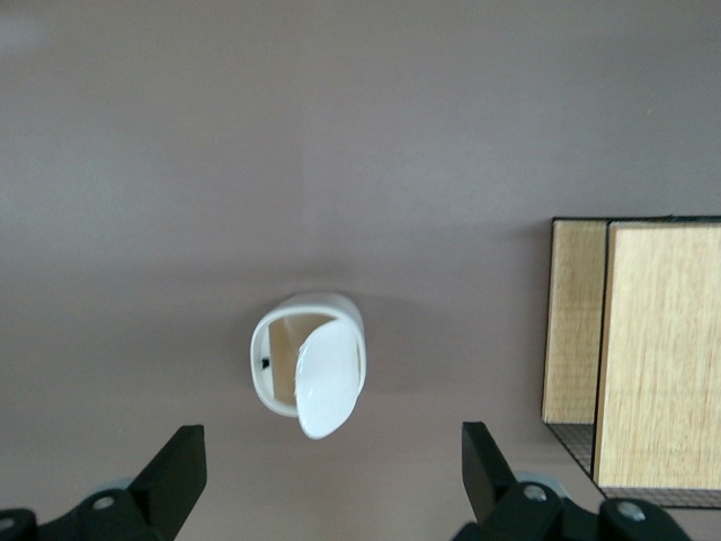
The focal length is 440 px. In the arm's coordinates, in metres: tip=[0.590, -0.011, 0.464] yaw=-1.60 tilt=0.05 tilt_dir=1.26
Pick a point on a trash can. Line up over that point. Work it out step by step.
Trash can: pixel (306, 361)
Where the gripper would land: (375, 270)
Gap right in the image ≈ -0.076 m
Gap up in the image ≈ -0.086 m
Image right, in the arm's axes = (cos(yaw), sin(yaw)) = (cos(-1.60), sin(-1.60)) = (-0.029, -1.000)
Image up, in the arm's axes = (-sin(yaw), cos(yaw)) = (1.000, -0.029)
Move = gap right × image right + gap up × image up = -0.076 × (-0.029, -1.000) + (-0.086) × (1.000, -0.029) = (-0.084, 0.078) m
Goal = tip + move = (0.590, -0.011) + (-0.084, 0.078) = (0.506, 0.067) m
Distance to move = √((-0.084)² + 0.078²) = 0.115 m
Lined up before moving (within 0.02 m)? 0.115 ≥ 0.02, so no
